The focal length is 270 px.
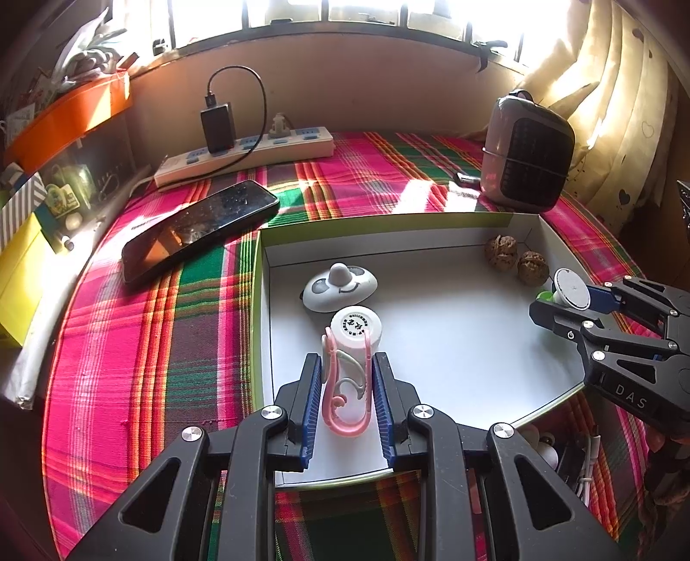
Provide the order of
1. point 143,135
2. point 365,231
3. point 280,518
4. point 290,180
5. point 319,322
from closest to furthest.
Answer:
point 280,518 → point 319,322 → point 365,231 → point 290,180 → point 143,135

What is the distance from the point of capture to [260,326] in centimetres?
12.9

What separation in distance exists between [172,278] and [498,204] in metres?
0.337

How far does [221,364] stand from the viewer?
5.49 inches

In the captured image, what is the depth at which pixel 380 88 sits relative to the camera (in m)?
0.371

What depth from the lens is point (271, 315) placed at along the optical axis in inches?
6.23

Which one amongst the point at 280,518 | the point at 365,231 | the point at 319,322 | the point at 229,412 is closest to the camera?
the point at 280,518

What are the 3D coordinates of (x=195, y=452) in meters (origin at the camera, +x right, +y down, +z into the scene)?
(-0.041, 0.044, 0.056)

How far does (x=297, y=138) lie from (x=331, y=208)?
155 millimetres

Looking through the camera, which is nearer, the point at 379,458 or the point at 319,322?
the point at 379,458

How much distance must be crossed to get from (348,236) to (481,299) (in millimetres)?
103

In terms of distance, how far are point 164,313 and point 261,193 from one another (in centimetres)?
14.2

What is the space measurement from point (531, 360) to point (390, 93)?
475 millimetres

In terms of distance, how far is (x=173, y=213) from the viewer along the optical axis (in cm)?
24.3

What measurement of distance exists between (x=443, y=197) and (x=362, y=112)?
279 mm

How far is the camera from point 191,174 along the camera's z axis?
0.283 m

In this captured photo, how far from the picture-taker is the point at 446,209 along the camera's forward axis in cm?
24.5

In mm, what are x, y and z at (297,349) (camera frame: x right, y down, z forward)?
(-26, 31, 145)

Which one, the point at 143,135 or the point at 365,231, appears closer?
the point at 365,231

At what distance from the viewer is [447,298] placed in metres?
0.170

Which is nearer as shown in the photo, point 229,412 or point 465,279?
point 229,412

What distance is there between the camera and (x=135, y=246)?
191 mm

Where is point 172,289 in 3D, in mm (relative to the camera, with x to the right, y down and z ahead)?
(-131, -3, 172)
